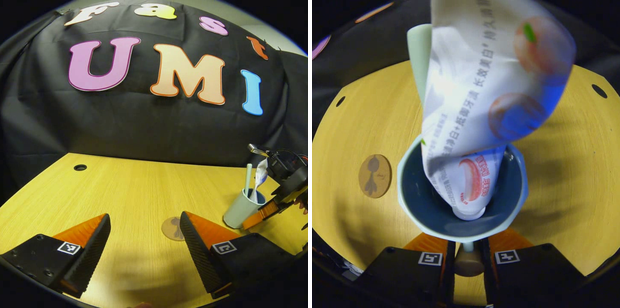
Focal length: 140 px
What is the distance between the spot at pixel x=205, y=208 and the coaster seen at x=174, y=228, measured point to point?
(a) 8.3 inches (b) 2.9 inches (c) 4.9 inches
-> c
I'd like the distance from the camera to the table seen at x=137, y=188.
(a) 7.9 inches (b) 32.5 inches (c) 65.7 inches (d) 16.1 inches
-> d
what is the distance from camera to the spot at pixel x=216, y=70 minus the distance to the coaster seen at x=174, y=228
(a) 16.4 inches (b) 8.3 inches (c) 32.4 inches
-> b
